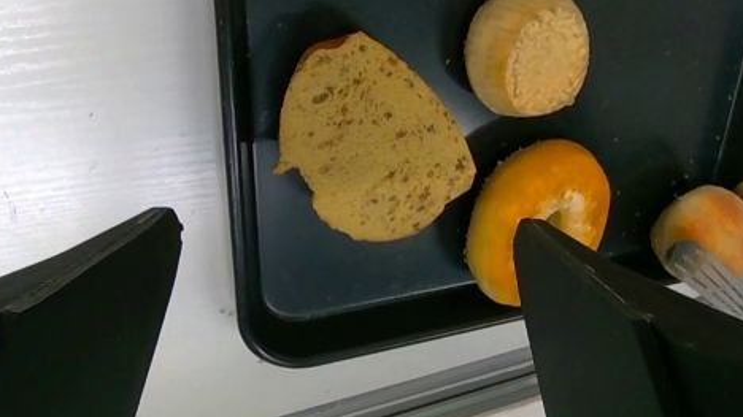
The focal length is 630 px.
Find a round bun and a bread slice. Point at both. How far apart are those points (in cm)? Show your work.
Round bun: pixel (527, 49), depth: about 29.0 cm
Bread slice: pixel (372, 138), depth: about 29.4 cm
Gap in the image plane: about 8.3 cm
Depth gap = 29.4 - 29.0 = 0.4 cm
Total distance = sqrt(gap in the image plane^2 + depth gap^2) = sqrt(8.3^2 + 0.4^2) = 8.3 cm
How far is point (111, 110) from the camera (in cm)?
27.2
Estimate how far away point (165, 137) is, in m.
0.284
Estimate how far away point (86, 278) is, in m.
0.102
